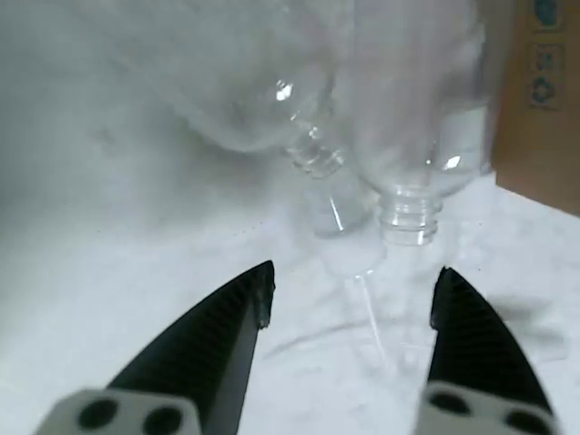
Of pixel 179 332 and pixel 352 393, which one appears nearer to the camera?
pixel 179 332

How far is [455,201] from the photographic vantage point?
0.17 meters

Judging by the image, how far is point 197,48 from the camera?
0.13 metres

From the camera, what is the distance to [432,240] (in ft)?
0.59

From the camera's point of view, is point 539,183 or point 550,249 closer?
point 539,183

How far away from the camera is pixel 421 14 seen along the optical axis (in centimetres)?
13.8

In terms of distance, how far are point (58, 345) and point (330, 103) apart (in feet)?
0.42

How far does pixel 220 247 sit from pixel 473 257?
11.8 centimetres

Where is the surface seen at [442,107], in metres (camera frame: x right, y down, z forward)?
(0.056, -0.041, 0.151)

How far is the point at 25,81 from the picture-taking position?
0.12 m

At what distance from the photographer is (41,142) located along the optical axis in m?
0.12

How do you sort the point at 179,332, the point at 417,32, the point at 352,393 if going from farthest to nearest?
the point at 352,393 > the point at 417,32 > the point at 179,332

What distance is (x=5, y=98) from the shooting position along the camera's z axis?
116 mm

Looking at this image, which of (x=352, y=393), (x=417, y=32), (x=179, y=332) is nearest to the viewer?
(x=179, y=332)

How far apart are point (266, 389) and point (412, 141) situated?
0.12m

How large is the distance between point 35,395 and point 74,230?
6.7 centimetres

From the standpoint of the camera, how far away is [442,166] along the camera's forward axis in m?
0.16

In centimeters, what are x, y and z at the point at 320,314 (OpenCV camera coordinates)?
(1.3, 4.2, 17.7)

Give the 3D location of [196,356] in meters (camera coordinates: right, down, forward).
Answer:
(-0.021, 0.031, 0.092)

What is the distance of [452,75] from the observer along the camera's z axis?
0.15 meters

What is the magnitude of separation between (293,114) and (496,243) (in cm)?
11.9

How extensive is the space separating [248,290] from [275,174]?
47 millimetres
